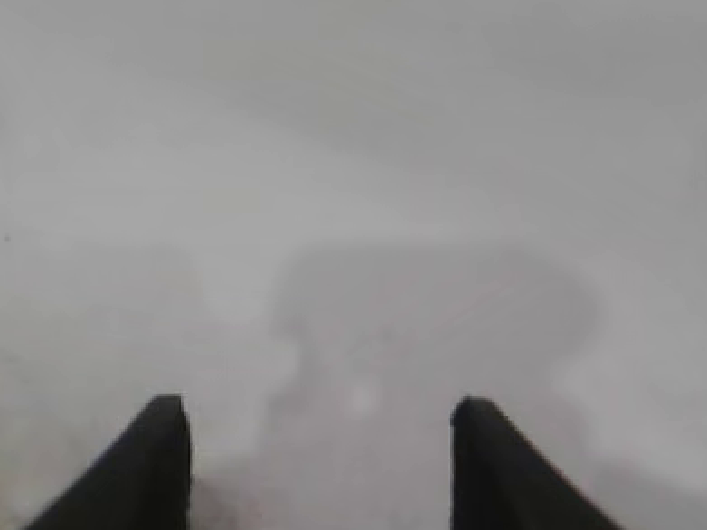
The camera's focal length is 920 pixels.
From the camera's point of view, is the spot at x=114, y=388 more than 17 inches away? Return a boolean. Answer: False
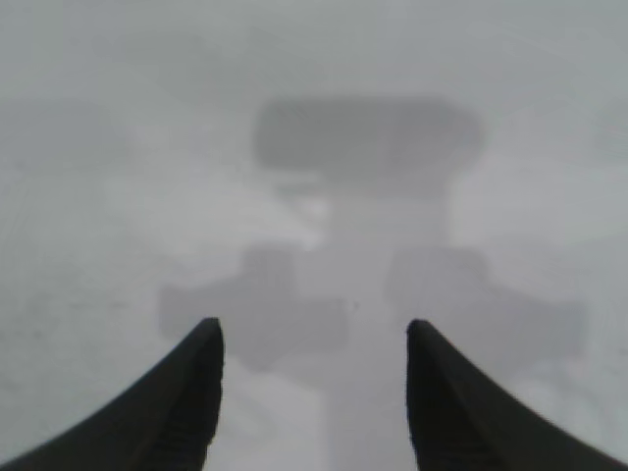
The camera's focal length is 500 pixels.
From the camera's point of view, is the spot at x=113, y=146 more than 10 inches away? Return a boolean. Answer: False
